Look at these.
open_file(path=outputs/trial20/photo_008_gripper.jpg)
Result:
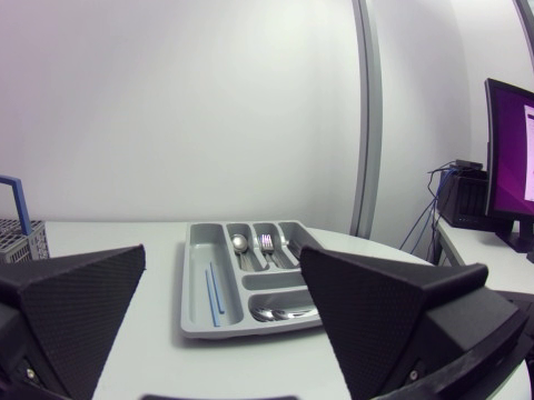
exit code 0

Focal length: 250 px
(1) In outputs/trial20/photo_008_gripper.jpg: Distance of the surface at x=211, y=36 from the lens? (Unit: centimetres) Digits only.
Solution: 67.6
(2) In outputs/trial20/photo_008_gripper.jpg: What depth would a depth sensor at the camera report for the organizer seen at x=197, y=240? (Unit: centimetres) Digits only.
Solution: 60.0
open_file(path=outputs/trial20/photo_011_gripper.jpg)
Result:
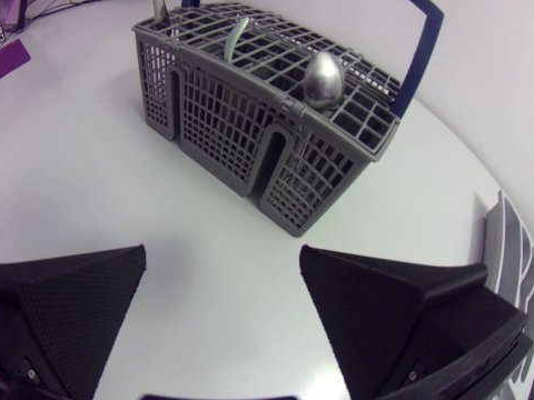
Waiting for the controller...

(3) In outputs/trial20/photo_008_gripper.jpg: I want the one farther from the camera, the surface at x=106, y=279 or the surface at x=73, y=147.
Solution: surface at x=73, y=147
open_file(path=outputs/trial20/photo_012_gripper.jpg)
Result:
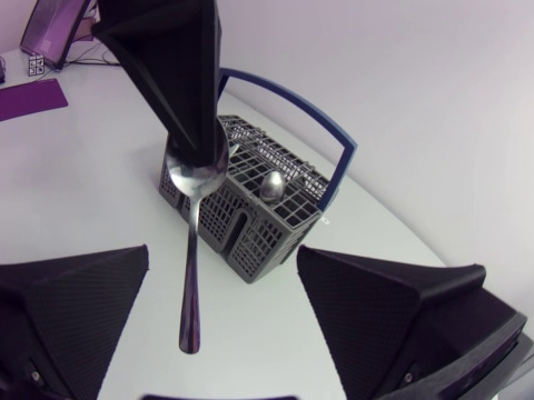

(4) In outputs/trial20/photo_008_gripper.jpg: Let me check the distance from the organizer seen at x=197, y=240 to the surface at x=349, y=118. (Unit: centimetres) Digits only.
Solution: 72.7
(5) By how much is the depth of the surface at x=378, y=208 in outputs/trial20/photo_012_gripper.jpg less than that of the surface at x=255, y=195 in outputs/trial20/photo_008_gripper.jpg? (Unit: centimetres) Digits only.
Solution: 20.4
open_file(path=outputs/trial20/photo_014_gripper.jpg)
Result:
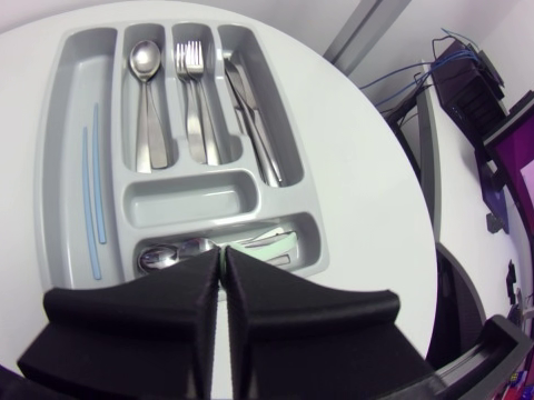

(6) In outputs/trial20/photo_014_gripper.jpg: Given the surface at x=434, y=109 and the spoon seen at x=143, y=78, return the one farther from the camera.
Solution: surface at x=434, y=109
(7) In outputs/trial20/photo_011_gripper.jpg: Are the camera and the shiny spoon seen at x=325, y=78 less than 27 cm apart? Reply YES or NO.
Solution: YES.
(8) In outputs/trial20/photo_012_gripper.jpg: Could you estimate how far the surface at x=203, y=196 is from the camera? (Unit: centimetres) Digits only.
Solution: 12.5
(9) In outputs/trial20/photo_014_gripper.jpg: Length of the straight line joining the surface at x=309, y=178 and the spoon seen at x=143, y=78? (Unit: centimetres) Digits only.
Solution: 24.8
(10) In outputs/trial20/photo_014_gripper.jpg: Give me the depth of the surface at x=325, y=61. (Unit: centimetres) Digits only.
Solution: 45.3
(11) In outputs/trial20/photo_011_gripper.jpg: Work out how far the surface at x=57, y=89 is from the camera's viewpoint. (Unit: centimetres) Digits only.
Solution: 25.1
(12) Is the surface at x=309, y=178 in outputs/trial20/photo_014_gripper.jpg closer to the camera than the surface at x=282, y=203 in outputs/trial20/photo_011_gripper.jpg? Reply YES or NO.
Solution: NO.
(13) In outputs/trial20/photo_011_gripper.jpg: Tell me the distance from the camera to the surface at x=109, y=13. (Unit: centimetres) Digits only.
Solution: 42.5
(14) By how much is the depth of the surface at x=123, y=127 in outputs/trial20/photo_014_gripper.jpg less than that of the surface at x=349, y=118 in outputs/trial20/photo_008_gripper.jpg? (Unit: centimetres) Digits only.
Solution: 69.0
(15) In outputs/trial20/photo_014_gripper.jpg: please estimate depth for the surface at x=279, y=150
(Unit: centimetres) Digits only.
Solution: 30.5
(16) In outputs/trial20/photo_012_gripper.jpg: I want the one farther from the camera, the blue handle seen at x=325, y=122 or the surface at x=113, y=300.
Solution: blue handle seen at x=325, y=122
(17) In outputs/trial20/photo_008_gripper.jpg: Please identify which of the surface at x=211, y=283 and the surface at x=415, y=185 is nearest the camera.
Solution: surface at x=211, y=283
